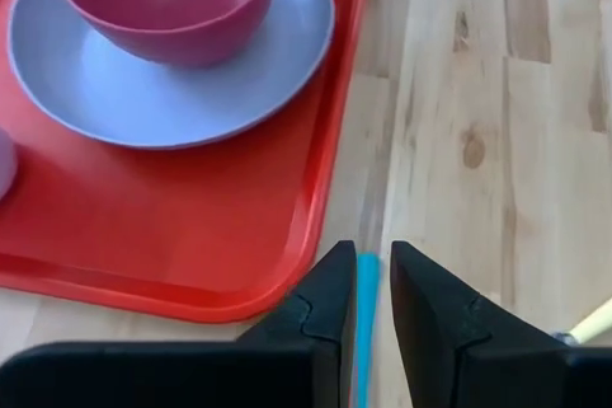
Going by the picture, should the pink bowl at <178, 9> be shifted right or left to make it more off-centre?
Left
Assuming grippers parked at each side edge of the image and the closer one picks things up, will the right gripper pick up the round lavender plate at <136, 103>?
No
